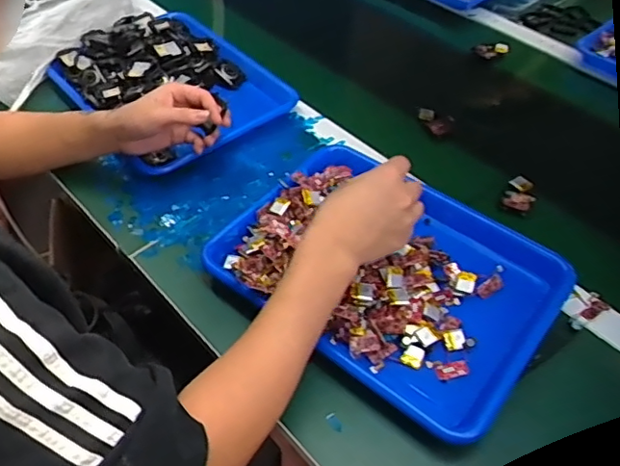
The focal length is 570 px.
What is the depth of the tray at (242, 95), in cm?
83.3
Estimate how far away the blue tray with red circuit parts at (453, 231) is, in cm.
61.6
